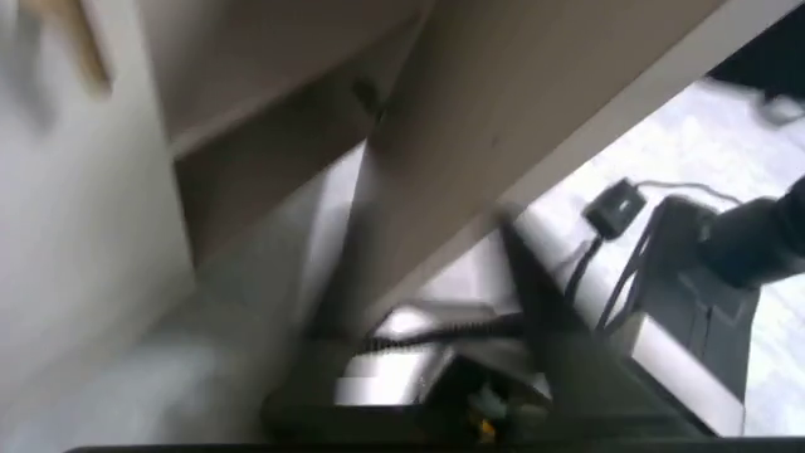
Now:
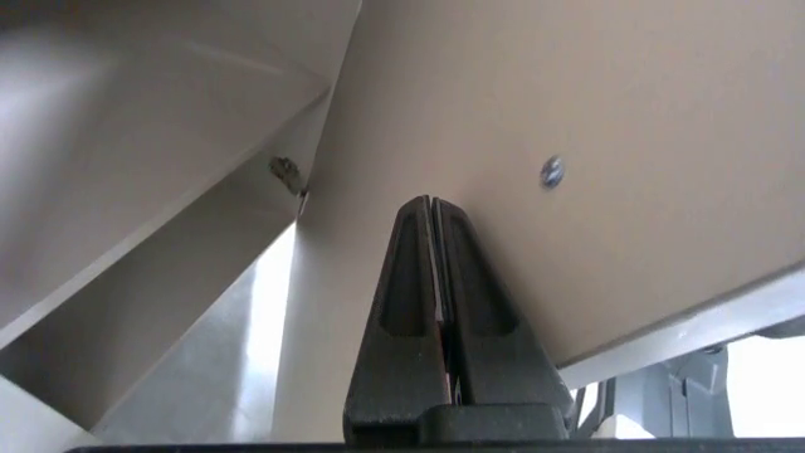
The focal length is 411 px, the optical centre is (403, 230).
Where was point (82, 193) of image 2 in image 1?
[240, 64]
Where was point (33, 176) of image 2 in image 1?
[206, 45]
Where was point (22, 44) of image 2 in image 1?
out of view
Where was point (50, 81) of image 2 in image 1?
out of view
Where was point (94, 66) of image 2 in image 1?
out of view
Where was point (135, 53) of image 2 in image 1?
out of view
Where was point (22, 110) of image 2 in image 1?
out of view
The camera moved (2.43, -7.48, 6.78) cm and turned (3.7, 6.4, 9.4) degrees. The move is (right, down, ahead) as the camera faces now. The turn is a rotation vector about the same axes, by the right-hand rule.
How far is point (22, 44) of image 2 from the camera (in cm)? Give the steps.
Same point in image 1: out of view, so can't triangulate
Depth by eye ≈ 36.0 cm
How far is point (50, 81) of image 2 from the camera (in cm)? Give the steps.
Same point in image 1: out of view, so can't triangulate
Depth by eye ≈ 35.0 cm
